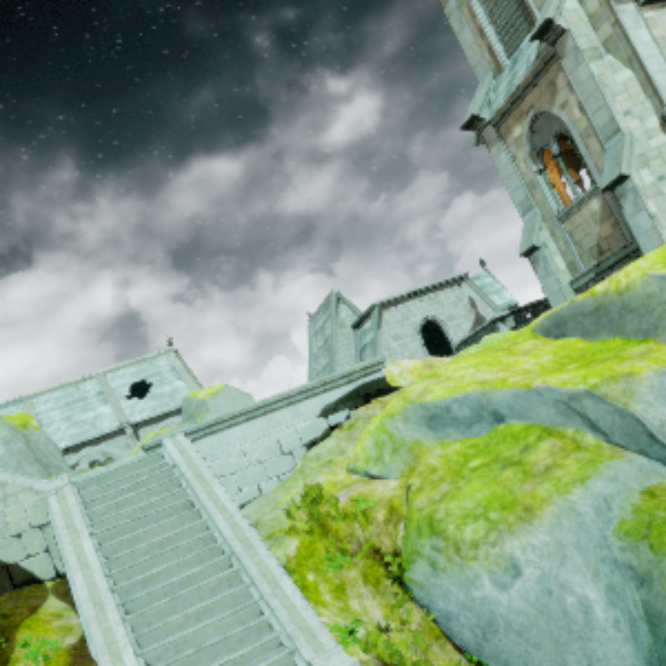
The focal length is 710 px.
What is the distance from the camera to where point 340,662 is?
9.19 m

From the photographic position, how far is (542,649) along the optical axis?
9.95 meters

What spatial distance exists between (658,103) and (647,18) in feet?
8.28

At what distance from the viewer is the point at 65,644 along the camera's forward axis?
33.5ft

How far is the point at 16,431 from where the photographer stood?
70.2 feet

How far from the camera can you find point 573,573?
33.3 feet

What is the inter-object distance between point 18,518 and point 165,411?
38.5m

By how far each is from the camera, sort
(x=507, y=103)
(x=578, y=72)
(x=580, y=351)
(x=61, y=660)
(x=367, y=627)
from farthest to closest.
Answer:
(x=507, y=103) > (x=578, y=72) > (x=580, y=351) > (x=367, y=627) > (x=61, y=660)

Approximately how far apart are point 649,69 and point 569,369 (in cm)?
1038

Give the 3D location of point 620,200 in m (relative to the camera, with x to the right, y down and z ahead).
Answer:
(7.76, -3.43, 20.31)

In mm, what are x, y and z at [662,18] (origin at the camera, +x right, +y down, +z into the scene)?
(8891, -8352, 20897)

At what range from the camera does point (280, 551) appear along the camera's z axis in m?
12.5

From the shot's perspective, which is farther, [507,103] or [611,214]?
[507,103]

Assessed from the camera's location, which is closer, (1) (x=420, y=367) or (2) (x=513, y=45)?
(1) (x=420, y=367)

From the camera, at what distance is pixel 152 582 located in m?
11.4

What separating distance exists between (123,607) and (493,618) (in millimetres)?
5780

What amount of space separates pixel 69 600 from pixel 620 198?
1711 cm

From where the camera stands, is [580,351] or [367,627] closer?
[367,627]

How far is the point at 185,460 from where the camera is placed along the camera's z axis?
14266mm

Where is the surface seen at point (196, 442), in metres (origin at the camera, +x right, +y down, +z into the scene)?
(-3.06, 2.53, 15.49)

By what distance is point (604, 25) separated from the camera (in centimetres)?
2082

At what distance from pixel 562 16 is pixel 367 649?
18.2 metres

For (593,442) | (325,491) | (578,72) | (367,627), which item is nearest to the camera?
(367,627)
